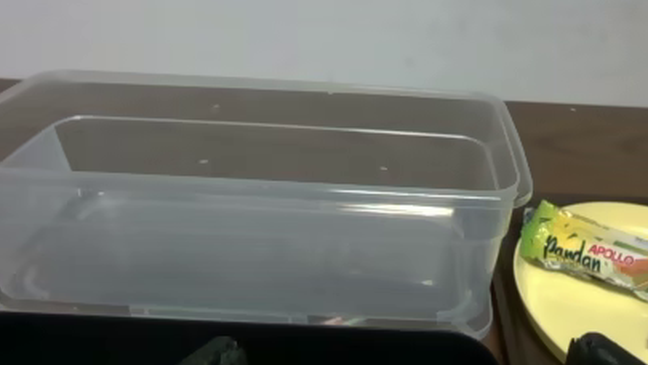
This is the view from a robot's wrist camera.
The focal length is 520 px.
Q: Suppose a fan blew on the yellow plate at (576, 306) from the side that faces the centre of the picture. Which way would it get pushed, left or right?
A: Right.
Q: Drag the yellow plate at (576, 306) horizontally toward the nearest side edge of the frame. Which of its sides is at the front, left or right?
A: Right.
